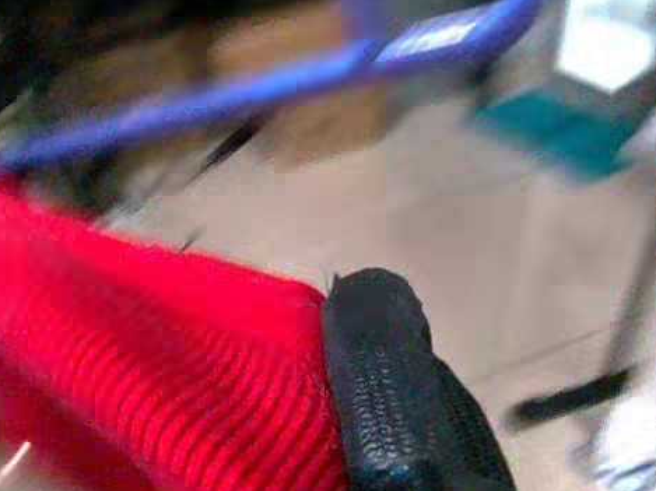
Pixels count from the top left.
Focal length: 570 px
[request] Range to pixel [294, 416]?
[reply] Approximately 6.2 cm.
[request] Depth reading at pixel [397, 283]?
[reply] Depth: 7.7 cm.
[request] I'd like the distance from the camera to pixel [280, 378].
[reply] Maybe 6.5 cm.
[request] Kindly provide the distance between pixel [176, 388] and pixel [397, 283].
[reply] roughly 3.3 cm
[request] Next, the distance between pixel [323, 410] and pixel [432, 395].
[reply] About 1.2 cm, straight-line.
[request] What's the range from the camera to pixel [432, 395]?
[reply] Looks like 6.2 cm.
